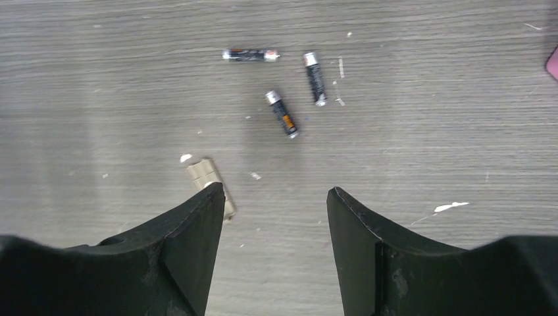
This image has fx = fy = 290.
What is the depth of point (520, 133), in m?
0.222
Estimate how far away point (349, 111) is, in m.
0.231
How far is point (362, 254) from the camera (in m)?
0.084
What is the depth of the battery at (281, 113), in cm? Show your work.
True size ≈ 4.1 cm
Endpoints: (269, 91), (294, 136)
Apparent size = √((294 - 269)² + (136 - 91)²) = 51 px
Depth = focal length × true size / apparent size = 290 × 4.1 / 51 = 23.3 cm
